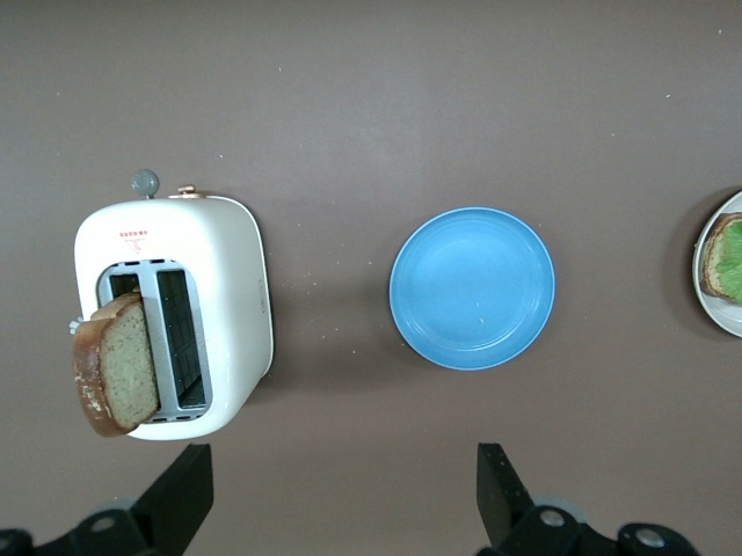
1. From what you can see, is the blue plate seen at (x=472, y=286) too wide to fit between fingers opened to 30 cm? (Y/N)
N
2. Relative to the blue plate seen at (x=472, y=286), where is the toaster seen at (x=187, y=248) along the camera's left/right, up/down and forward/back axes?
28.2 cm left / 3.4 cm up / 16.6 cm back
